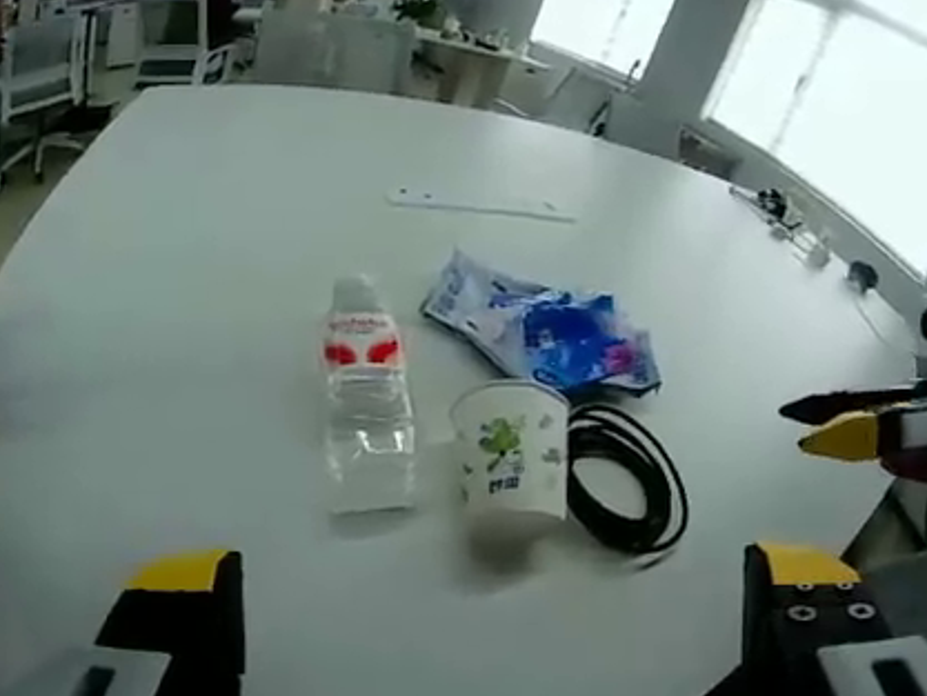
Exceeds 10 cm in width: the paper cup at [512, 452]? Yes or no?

No.

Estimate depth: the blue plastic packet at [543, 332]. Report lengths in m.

Looks like 0.374 m.

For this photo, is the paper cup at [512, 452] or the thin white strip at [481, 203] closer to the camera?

The paper cup, it seems.

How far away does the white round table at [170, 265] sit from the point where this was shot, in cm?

It's 33.9 cm away.

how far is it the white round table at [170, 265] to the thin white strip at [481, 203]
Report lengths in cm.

approx 40.5 cm

